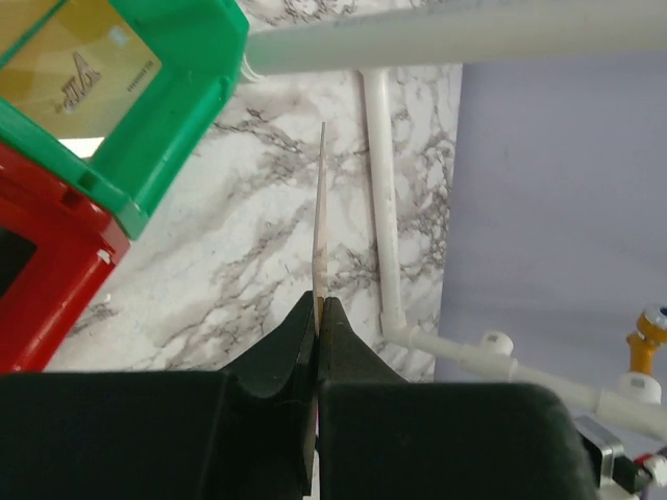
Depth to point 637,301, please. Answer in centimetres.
59.1
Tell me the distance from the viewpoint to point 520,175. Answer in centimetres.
64.3
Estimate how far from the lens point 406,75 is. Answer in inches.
19.8
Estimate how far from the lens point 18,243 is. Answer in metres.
0.210
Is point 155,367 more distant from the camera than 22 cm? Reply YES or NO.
YES
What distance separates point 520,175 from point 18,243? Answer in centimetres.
64.1
